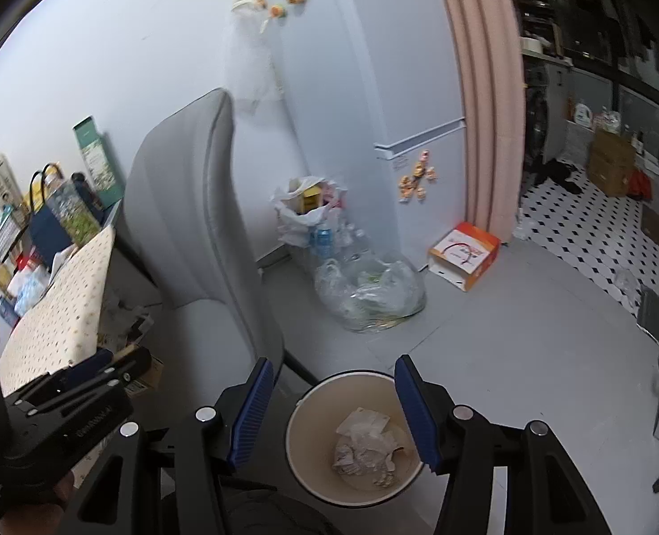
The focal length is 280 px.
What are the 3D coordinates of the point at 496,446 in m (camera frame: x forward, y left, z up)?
(0.056, -0.049, -0.051)

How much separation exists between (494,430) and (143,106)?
3.876ft

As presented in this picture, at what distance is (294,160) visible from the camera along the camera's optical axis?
117.9cm

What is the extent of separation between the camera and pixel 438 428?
0.065 m

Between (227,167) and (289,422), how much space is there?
41.7 centimetres

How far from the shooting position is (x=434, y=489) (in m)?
0.539

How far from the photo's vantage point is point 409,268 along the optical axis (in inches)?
31.48

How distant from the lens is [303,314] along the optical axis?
1125 millimetres

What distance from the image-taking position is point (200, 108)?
350 millimetres

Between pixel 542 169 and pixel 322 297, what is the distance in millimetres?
1814

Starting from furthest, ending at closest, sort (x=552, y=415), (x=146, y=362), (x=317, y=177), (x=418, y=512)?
(x=317, y=177) → (x=552, y=415) → (x=418, y=512) → (x=146, y=362)

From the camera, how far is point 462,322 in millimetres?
910

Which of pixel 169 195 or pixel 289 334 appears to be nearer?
pixel 169 195

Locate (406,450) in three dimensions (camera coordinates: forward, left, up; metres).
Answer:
(0.504, -0.176, -0.412)

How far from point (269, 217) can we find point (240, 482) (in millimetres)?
1089

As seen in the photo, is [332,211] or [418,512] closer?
[418,512]

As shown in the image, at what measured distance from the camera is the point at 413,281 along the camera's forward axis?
799mm

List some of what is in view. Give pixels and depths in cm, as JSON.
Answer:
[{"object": "pink curtain", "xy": [484, 96], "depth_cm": 71.0}, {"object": "white refrigerator", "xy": [417, 131], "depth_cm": 75.3}]
